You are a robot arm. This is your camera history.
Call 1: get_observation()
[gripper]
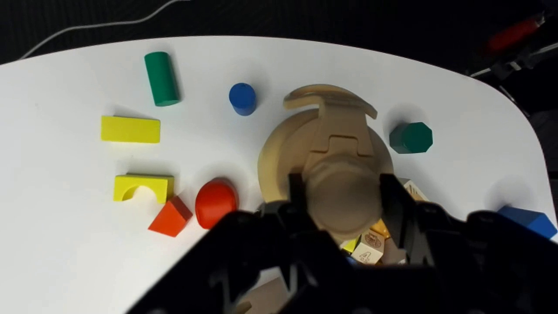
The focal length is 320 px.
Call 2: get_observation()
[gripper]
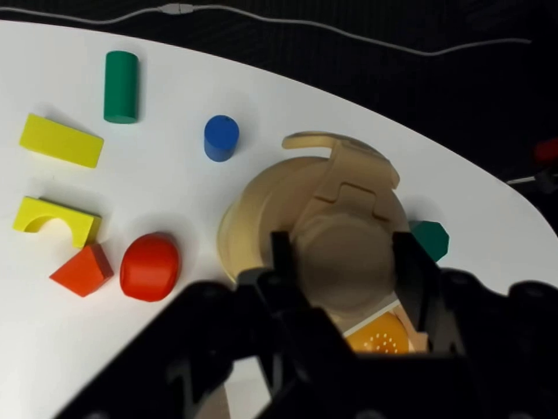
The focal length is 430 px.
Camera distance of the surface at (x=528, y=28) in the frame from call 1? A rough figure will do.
approx. 15 inches
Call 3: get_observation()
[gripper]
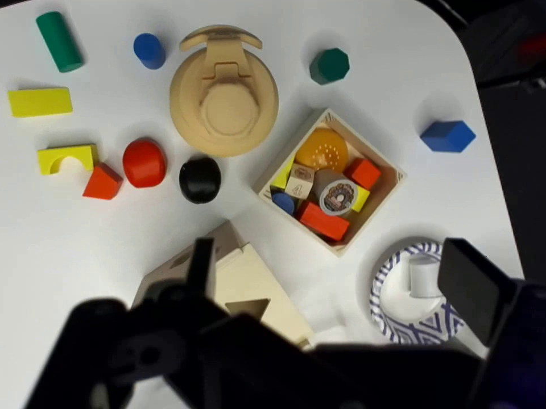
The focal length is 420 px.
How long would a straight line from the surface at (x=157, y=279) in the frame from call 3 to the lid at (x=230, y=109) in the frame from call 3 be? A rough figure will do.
approx. 11 inches
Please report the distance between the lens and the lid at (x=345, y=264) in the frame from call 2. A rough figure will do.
approx. 6 inches
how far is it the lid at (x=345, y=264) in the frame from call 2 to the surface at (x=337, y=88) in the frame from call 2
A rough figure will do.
approx. 48 inches
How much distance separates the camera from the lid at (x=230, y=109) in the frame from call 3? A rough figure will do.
approx. 11 inches
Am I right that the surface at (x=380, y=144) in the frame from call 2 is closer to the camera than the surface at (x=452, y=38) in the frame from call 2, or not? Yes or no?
yes
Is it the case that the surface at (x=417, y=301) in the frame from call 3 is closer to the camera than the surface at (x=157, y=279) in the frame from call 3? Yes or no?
no
